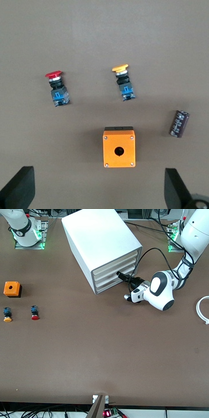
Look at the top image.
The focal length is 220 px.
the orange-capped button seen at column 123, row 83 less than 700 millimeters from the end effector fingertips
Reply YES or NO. YES
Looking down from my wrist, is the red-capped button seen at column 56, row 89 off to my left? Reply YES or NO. YES
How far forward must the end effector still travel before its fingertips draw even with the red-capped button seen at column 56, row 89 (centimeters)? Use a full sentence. The approach depth from the fingertips to the red-capped button seen at column 56, row 89 is about 35.2 centimeters.
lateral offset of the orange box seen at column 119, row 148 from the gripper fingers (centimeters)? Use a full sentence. Measured sideways from the fingers, the position of the orange box seen at column 119, row 148 is 2.1 centimeters right.
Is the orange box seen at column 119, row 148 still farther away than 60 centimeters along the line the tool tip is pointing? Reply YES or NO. NO
